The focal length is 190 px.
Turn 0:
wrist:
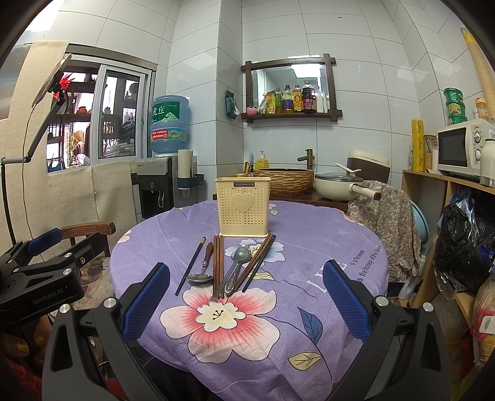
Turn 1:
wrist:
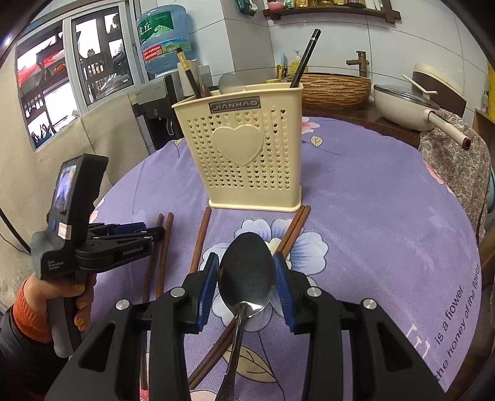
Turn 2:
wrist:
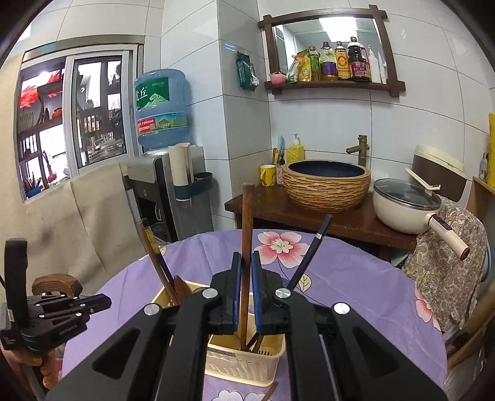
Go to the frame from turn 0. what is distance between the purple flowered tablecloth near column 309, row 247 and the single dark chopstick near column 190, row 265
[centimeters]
26.5 centimetres.
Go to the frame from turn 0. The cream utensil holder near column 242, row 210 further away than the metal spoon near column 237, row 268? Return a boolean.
True
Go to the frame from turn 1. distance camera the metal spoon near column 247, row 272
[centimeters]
11.4 centimetres.
